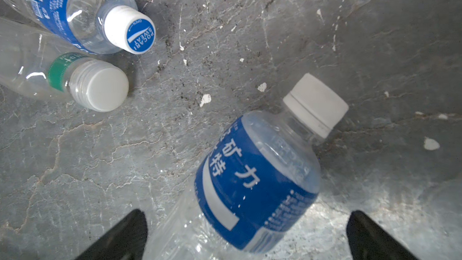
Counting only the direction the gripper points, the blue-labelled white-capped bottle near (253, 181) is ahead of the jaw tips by 10 mm.
